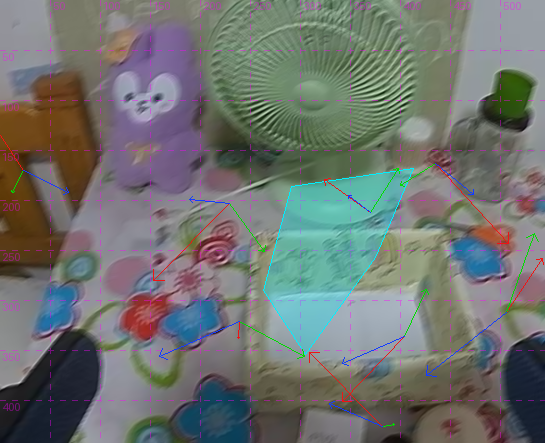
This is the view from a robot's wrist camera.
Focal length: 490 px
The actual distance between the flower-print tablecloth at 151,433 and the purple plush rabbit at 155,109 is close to 0.393 m.
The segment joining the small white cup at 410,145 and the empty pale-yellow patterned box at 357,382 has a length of 0.388 m.
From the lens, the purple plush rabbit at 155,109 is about 0.606 m away.
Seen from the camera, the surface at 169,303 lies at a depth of 0.538 m.
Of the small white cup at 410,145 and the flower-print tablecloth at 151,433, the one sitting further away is the small white cup.
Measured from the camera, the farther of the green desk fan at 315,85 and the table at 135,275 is the table.
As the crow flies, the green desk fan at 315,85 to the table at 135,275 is 0.307 m.
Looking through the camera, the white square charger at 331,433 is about 0.402 m away.
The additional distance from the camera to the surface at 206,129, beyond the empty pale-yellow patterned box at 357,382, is 0.351 m.
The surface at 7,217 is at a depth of 0.818 m.
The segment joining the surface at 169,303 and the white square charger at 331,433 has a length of 0.235 m.
